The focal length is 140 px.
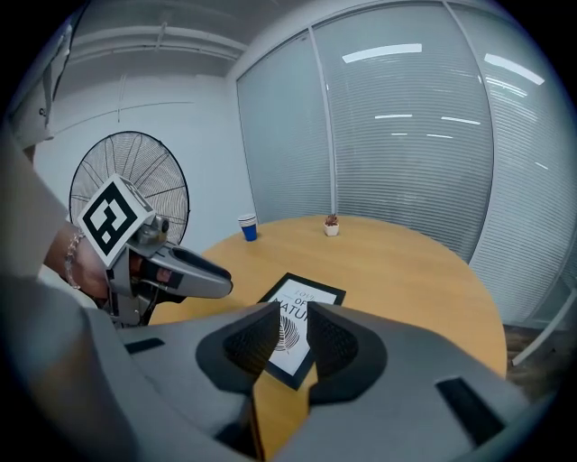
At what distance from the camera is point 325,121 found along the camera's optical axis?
830 millimetres

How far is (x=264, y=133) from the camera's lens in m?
1.214

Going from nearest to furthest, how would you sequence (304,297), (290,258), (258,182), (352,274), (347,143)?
(304,297), (352,274), (290,258), (347,143), (258,182)

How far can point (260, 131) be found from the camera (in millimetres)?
1239

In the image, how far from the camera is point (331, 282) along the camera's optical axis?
0.312m

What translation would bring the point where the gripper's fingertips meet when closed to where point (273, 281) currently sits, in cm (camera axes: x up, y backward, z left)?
(-7.2, -22.9, 3.7)

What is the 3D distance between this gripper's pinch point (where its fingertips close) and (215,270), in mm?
136

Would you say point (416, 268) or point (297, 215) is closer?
point (416, 268)

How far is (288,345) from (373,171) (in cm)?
102.0

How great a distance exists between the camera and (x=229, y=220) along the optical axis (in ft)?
5.360

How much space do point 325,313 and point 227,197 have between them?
5.764ft

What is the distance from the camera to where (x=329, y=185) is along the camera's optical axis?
40.63 inches

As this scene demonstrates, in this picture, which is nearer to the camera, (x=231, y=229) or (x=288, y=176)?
(x=288, y=176)

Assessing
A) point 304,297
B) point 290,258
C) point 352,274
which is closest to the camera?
point 304,297

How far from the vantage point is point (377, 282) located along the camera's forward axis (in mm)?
287

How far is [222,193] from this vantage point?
151.2 cm

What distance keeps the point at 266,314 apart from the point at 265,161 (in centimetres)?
153.4

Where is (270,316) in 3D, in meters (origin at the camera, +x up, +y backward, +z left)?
(-0.062, -0.092, 0.016)

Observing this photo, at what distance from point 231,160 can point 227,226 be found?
0.825m

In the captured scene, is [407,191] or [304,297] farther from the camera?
[407,191]

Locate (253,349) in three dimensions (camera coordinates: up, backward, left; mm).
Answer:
(-75, -71, 24)

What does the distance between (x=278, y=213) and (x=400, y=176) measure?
1195 millimetres

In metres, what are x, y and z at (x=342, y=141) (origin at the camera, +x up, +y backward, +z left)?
(0.659, -0.838, -0.366)

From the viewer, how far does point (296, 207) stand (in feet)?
4.392

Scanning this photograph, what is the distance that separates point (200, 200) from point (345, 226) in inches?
60.65

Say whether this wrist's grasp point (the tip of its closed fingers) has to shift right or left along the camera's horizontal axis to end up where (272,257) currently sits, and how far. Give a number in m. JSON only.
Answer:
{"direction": "left", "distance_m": 0.053}

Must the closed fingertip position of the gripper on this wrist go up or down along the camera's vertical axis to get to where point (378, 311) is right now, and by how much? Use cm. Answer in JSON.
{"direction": "down", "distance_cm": 10.1}
